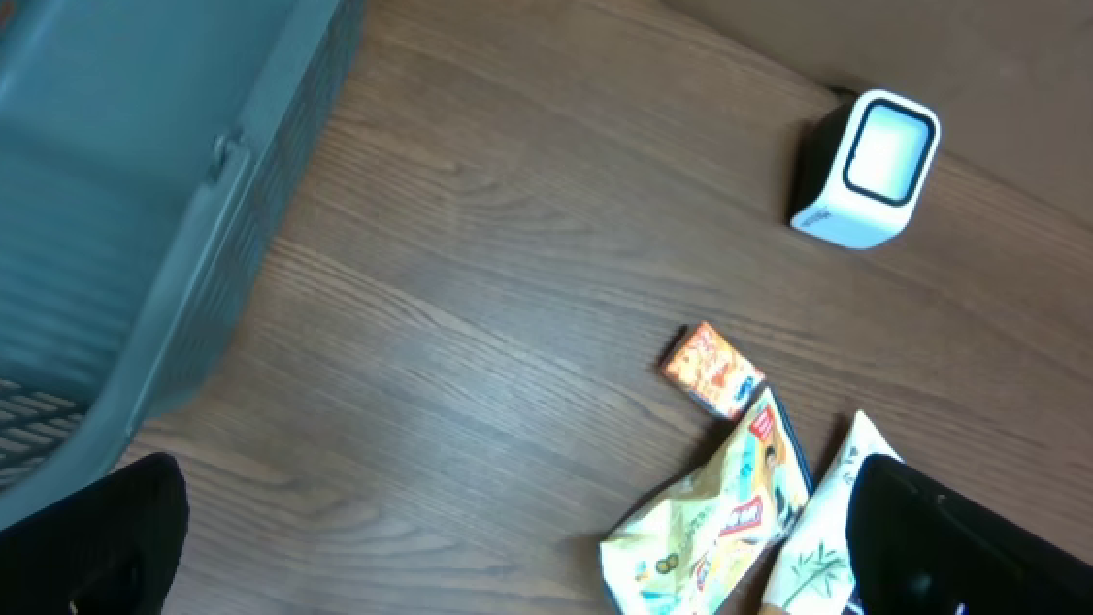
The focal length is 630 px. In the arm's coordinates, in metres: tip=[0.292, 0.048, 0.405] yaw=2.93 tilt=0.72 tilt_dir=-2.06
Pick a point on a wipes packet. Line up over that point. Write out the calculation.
Wipes packet: at (709, 518)
Going straight down, the gripper lands at: (376, 428)
Offset right in the image: about 0.250 m
Offset up in the image: about -0.065 m
Image right, in the arm's axes = (cos(yaw), sin(yaw)) = (cos(2.93), sin(2.93)) = (-0.978, 0.210)
Image up, in the arm's axes = (-sin(yaw), cos(yaw)) = (-0.210, -0.978)
Move = offset right * image right + offset up * image up = 0.250 * (-0.978, 0.210) + (-0.065) * (-0.210, -0.978) = (-0.231, 0.116) m
Goal = tip + move = (0.292, 0.048) + (-0.231, 0.116) = (0.061, 0.164) m
Distance to move = sqrt((-0.231)^2 + 0.116^2) = 0.258 m
Lined up already (within 0.02 m)? 0.258 >= 0.02, so no
